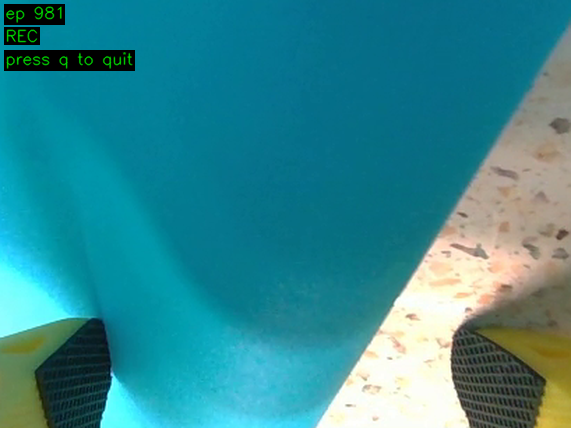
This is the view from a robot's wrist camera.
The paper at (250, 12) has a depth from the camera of 63 mm.
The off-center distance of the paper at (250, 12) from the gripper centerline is 5 mm to the left.
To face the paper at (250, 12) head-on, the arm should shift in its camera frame up.
